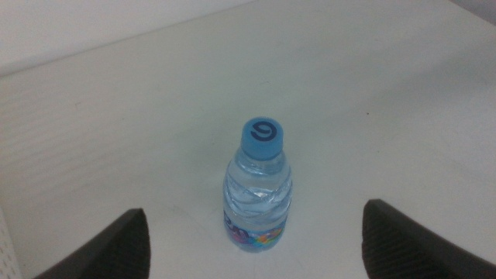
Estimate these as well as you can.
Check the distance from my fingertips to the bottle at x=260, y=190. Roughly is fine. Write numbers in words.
Eighteen centimetres

